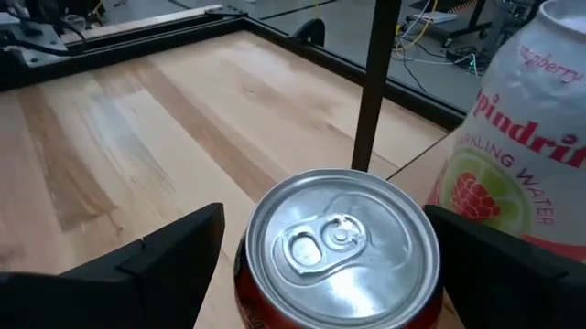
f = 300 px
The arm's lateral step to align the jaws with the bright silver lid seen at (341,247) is 0.002 meters right.
